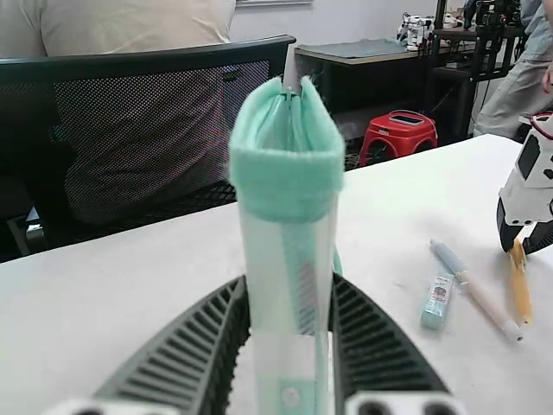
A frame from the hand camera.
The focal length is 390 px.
distance the surface at (534, 174) and the surface at (403, 92)
Report lengths in inches.
about 109.1 in
What's the depth to the surface at (12, 314)? Report lengths in inches.
about 15.2 in
Work out how far the surface at (12, 314) is from the surface at (413, 22). Report lengths in inches.
about 103.3 in
Report the depth value at the surface at (403, 92). Report lengths in inches.
about 113.1 in
Taking depth into account, what's the distance between the surface at (188, 98) and the surface at (429, 107)? Report lengths in inches.
about 82.8 in
From this vantage point, how far off is the surface at (534, 174)? Report lengths in inches.
about 12.7 in
